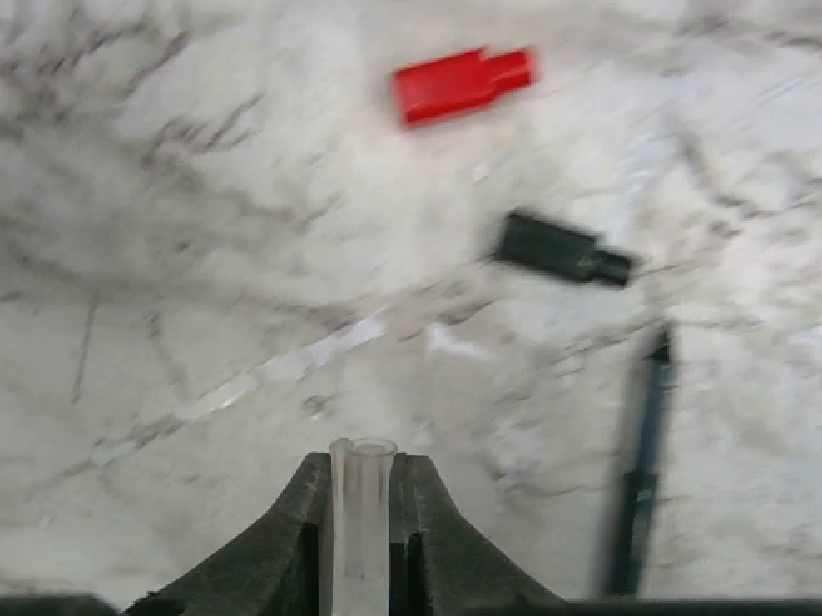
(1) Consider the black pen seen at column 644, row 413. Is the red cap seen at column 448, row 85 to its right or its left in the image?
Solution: left
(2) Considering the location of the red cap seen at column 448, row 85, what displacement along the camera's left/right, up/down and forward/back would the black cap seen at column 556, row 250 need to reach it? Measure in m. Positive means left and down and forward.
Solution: (0.026, -0.038, -0.005)
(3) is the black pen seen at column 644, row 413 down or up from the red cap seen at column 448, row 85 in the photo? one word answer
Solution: down
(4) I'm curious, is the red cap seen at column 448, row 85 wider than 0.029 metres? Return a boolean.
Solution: False
